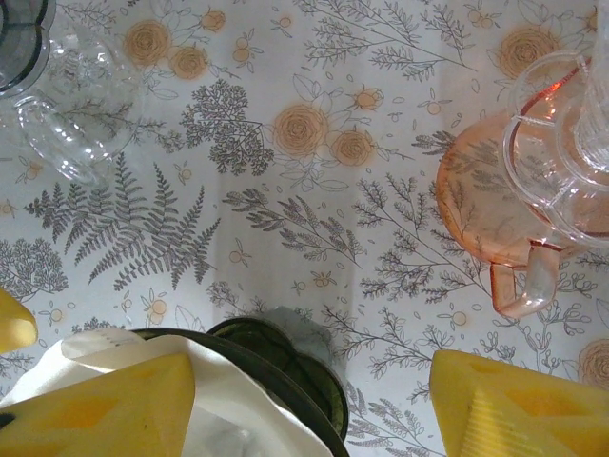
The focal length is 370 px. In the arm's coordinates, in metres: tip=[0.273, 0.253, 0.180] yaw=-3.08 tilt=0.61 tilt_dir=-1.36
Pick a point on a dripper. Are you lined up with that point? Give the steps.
Dripper: at (324, 382)
Going straight down, the gripper lands at: (335, 318)
Offset right in the image ≈ -0.002 m
Offset up in the image ≈ -0.021 m
Image right, in the arm's axes = (cos(yaw), sin(yaw)) = (cos(-3.08), sin(-3.08)) = (-0.998, -0.062)
Image up, in the arm's axes = (-sin(yaw), cos(yaw)) = (0.062, -0.998)
Move = offset right · image right + offset up · image up = -0.002 · (-0.998, -0.062) + (-0.021) · (0.062, -0.998) = (0.001, 0.021) m
Target = tip + move = (0.273, 0.253) + (0.001, 0.021) = (0.274, 0.274) m
Length of the move = √(0.001² + 0.021²) = 0.021 m
Lined up (within 0.02 m)? 0.021 ≥ 0.02, so no
